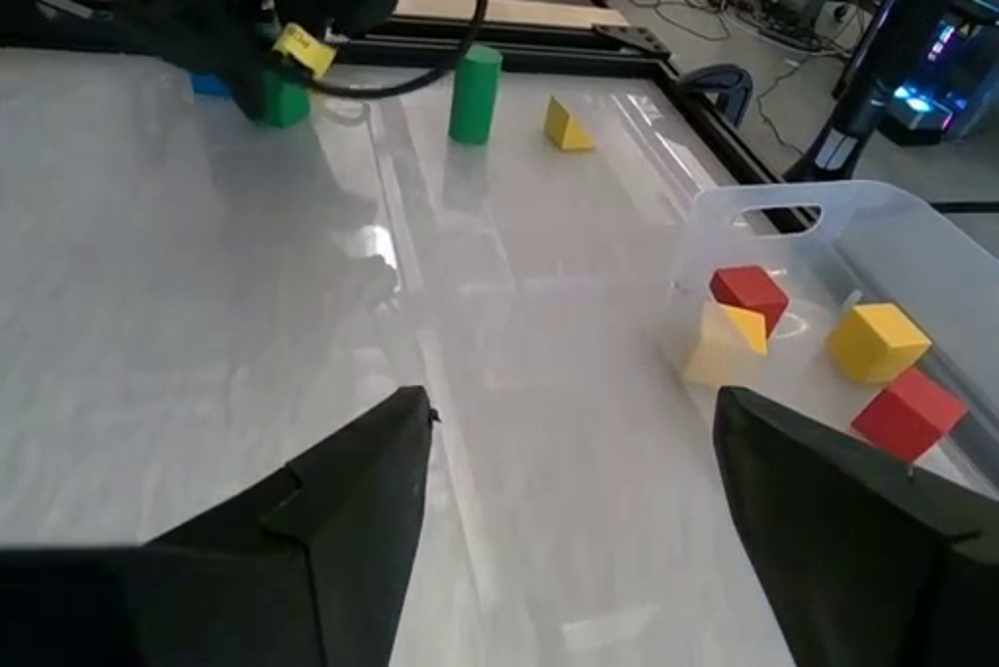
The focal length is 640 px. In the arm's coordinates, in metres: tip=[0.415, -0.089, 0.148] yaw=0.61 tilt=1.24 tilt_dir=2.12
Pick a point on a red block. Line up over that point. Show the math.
Red block: at (912, 413)
Where the gripper would land: below the picture
Offset right in the picture ≈ 0.195 m
Offset up in the picture ≈ 0.121 m
Picture right, in the arm's axes = (cos(yaw), sin(yaw)) = (cos(0.61), sin(0.61)) = (0.820, 0.573)
Picture up, in the arm's axes = (-sin(yaw), cos(yaw)) = (-0.573, 0.820)
Move = offset right × picture right + offset up × picture up = 0.195 × (0.820, 0.573) + 0.121 × (-0.573, 0.820) = (0.091, 0.211) m
Goal = tip + move = (0.415, -0.089) + (0.091, 0.211) = (0.506, 0.122) m
Distance to move = √(0.091² + 0.211²) = 0.230 m
Lined up before moving (within 0.02 m)? 0.230 ≥ 0.02, so no
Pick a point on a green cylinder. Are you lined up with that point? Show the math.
Green cylinder: at (477, 73)
Where the gripper would land: below the picture
Offset right in the picture ≈ -0.017 m
Offset up in the picture ≈ 0.366 m
Picture right, in the arm's axes = (cos(yaw), sin(yaw)) = (cos(0.61), sin(0.61)) = (0.820, 0.573)
Picture up, in the arm's axes = (-sin(yaw), cos(yaw)) = (-0.573, 0.820)
Move = offset right × picture right + offset up × picture up = -0.017 × (0.820, 0.573) + 0.366 × (-0.573, 0.820) = (-0.224, 0.290) m
Goal = tip + move = (0.415, -0.089) + (-0.224, 0.290) = (0.191, 0.201) m
Distance to move = √((-0.224)² + 0.290²) = 0.366 m
Lined up (within 0.02 m)? 0.366 ≥ 0.02, so no
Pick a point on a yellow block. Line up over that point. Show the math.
Yellow block: at (878, 343)
Where the gripper would land: below the picture
Offset right in the picture ≈ 0.201 m
Offset up in the picture ≈ 0.169 m
Picture right, in the arm's axes = (cos(yaw), sin(yaw)) = (cos(0.61), sin(0.61)) = (0.820, 0.573)
Picture up, in the arm's axes = (-sin(yaw), cos(yaw)) = (-0.573, 0.820)
Move = offset right × picture right + offset up × picture up = 0.201 × (0.820, 0.573) + 0.169 × (-0.573, 0.820) = (0.068, 0.254) m
Goal = tip + move = (0.415, -0.089) + (0.068, 0.254) = (0.483, 0.165) m
Distance to move = √(0.068² + 0.254²) = 0.263 m
Lined up before moving (within 0.02 m)? 0.263 ≥ 0.02, so no
